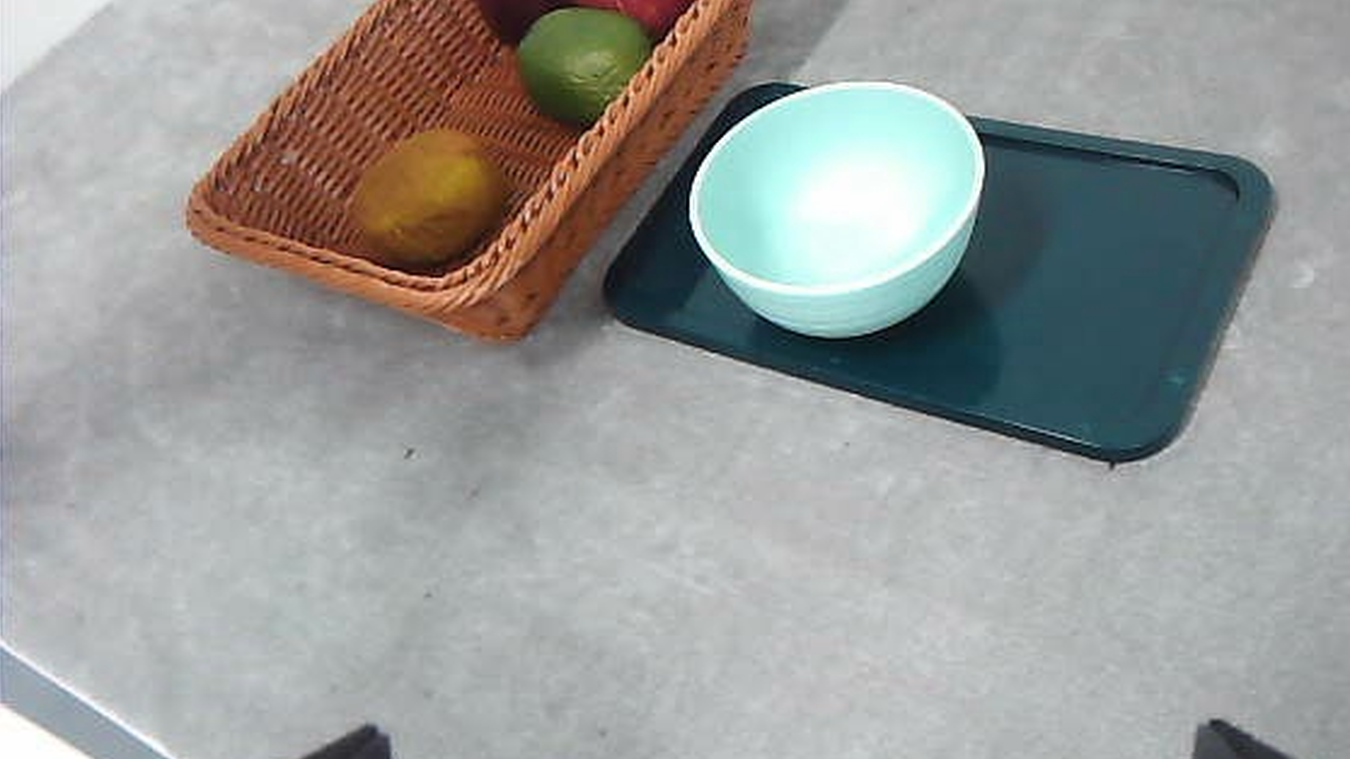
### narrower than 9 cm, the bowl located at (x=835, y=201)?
Nope

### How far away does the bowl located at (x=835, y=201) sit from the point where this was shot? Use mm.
493 mm.

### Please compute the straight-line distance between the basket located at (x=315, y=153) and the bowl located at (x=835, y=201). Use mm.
271 mm

